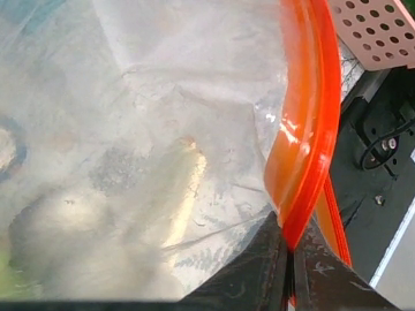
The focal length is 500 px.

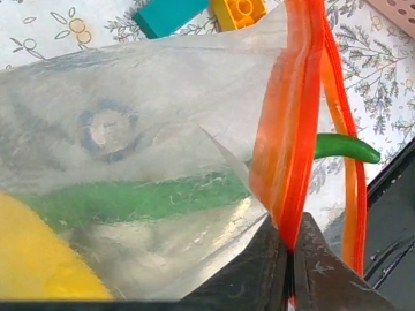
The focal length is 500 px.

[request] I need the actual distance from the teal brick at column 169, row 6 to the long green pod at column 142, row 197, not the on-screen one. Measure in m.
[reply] 0.134 m.
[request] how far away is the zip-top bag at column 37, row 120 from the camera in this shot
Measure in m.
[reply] 0.318 m.
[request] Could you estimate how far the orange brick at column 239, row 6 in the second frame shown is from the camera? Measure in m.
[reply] 0.369 m.
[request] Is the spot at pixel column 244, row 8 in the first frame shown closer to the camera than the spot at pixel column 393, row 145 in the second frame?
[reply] Yes.
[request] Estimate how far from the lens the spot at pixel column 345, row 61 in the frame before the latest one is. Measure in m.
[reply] 0.439 m.
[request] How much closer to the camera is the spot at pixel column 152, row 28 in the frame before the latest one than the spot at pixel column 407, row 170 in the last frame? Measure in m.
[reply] 0.102 m.
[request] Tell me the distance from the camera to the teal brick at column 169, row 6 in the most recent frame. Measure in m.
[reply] 0.352 m.
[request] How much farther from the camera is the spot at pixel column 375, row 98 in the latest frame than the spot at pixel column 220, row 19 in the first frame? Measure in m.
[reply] 0.070 m.
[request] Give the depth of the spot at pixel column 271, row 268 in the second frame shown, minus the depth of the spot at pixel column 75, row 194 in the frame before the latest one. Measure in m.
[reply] -0.217 m.
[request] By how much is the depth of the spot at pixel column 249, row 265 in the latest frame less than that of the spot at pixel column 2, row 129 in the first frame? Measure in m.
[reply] 0.202 m.
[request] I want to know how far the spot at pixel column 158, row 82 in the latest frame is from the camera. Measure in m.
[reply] 0.347 m.
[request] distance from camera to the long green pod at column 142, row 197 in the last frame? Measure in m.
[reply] 0.318 m.
